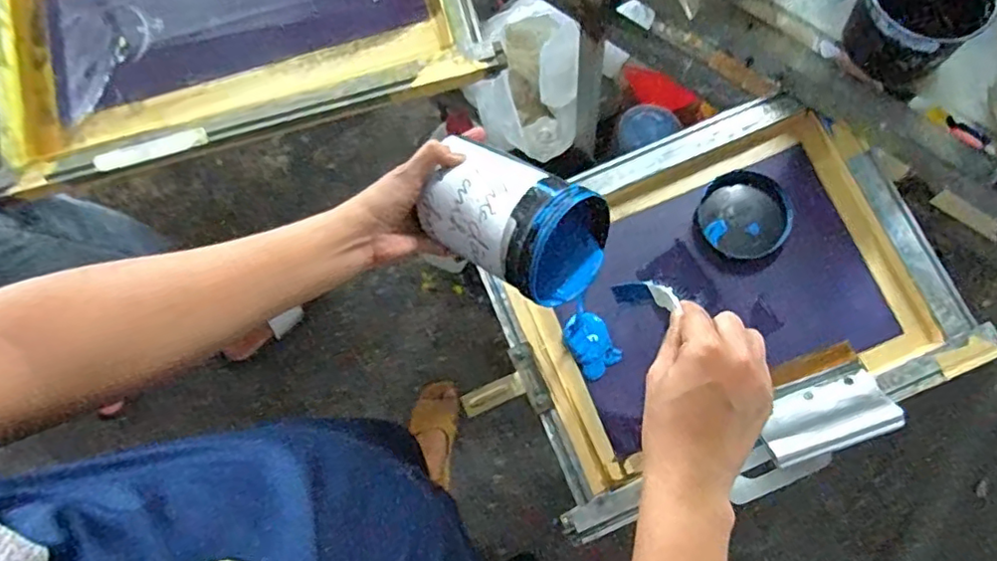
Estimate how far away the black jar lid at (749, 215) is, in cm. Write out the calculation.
Edge pixels: (694, 215), (793, 215)
Physical size ≈ 12.3 cm
Apparent size = 793 - 694 = 99 px
Focal length ≈ 600 px
Distance = focal length * physical size / apparent size = 600 * 12.3 / 99 = 74.5 cm
